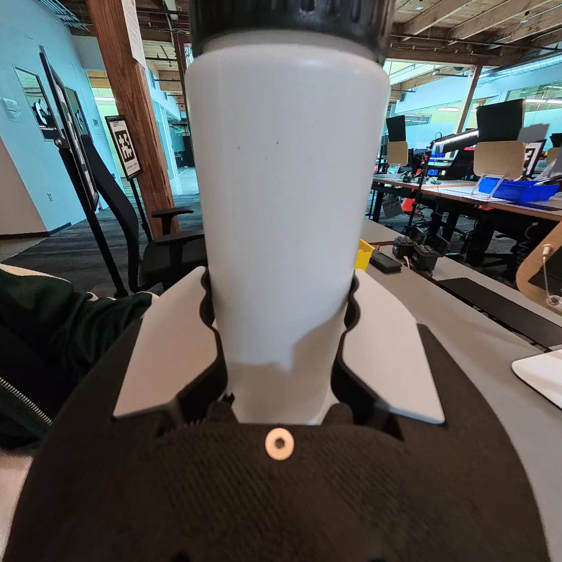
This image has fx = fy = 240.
sensor-to-point at [70, 22] distance	399.3 centimetres
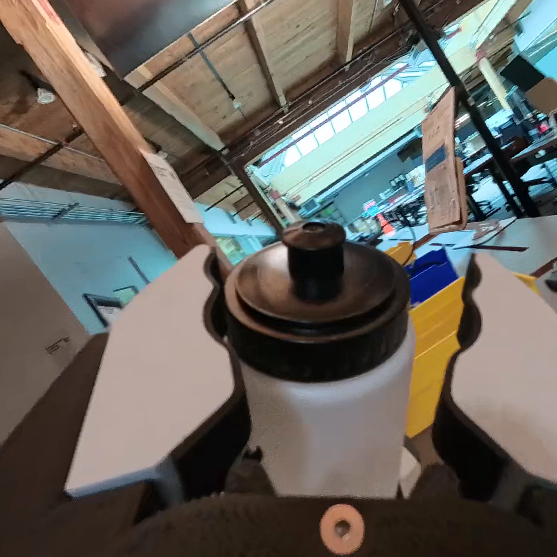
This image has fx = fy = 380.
sensor-to-point at [27, 125] distance	395.7 centimetres
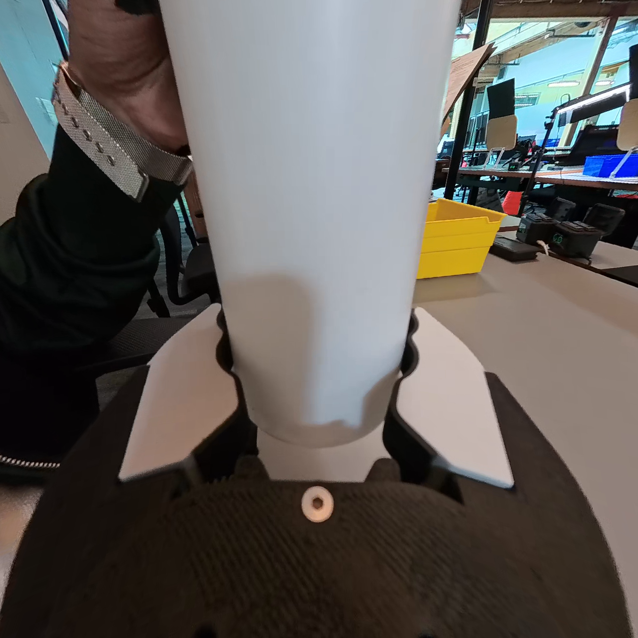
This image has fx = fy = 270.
sensor-to-point at [548, 32] distance	494.0 centimetres
